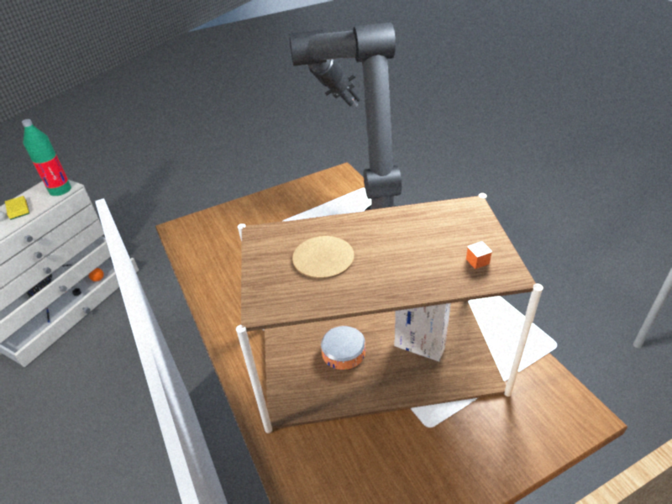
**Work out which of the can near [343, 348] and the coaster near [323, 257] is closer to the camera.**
The coaster.

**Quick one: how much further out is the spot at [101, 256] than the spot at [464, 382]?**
1.322 metres.

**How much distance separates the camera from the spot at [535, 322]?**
2.013 metres.

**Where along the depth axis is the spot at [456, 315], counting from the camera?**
1.070 metres.

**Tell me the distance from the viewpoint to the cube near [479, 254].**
0.777 metres.

